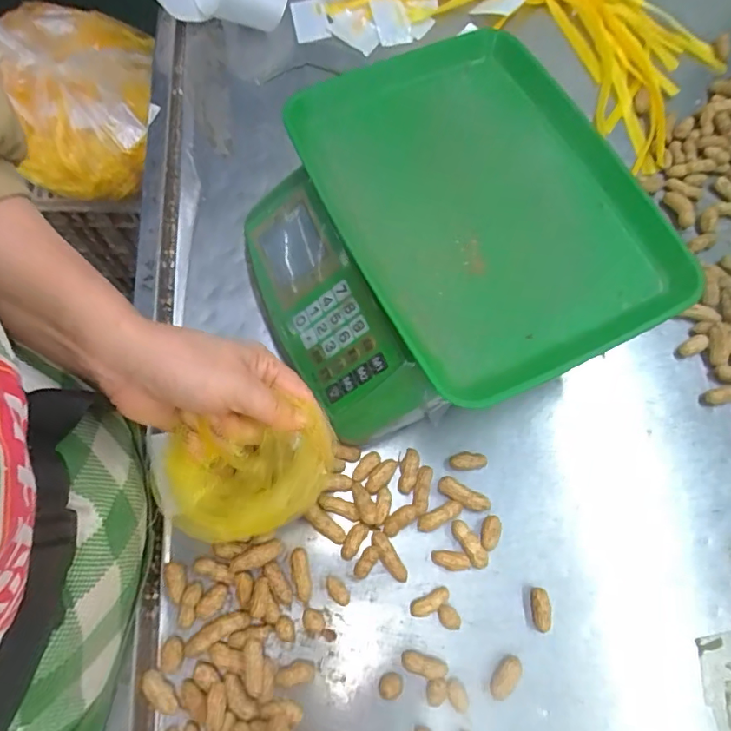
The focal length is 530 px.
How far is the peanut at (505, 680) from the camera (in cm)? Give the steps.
Edges: (516, 656), (495, 699)
Actual size ≈ 3.5 cm
Apparent size = √((516 - 495)² + (699 - 656)²) = 48 px
Distance = focal length × actual size / apparent size = 530 × 3.5 / 48 = 38.6 cm
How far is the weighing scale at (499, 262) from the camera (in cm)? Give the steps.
Edges: (263, 319), (610, 145)
Actual size ≈ 32.9 cm
Apparent size = √((610 - 263)² + (319 - 145)²) = 388 px
Distance = focal length × actual size / apparent size = 530 × 32.9 / 388 = 44.9 cm
